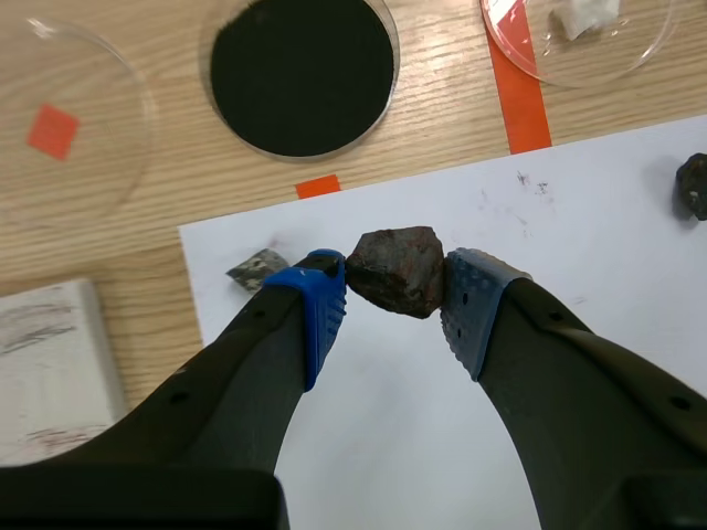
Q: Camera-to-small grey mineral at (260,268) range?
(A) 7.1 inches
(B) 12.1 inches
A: (A)
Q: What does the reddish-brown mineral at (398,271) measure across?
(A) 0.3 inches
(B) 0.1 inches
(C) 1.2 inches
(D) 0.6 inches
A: (C)
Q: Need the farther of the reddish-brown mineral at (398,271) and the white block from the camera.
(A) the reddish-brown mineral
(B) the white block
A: (B)
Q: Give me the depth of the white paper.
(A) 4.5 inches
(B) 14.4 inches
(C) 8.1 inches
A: (C)
